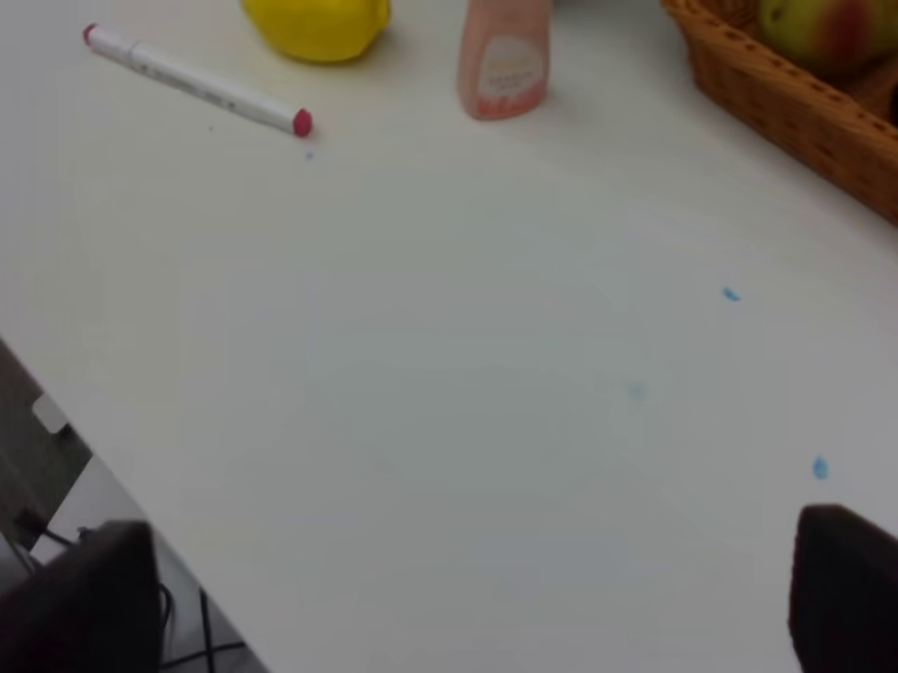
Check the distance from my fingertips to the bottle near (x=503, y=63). 0.407 m
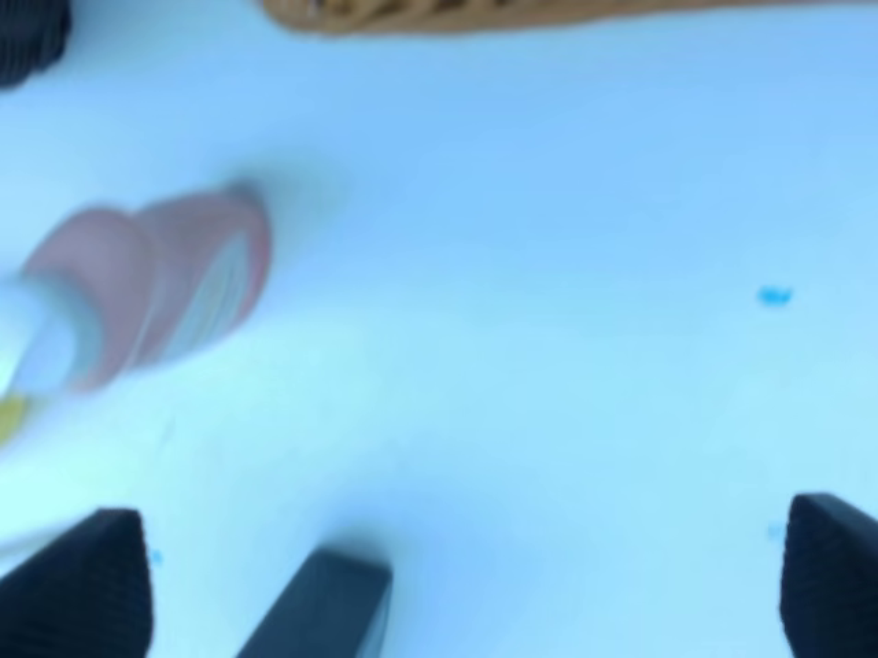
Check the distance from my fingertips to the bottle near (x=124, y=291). 0.123 m
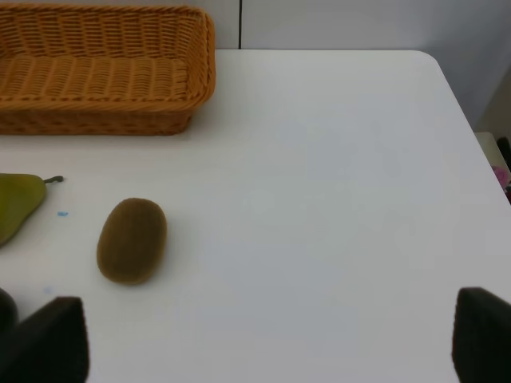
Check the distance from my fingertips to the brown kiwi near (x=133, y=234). 0.316 m
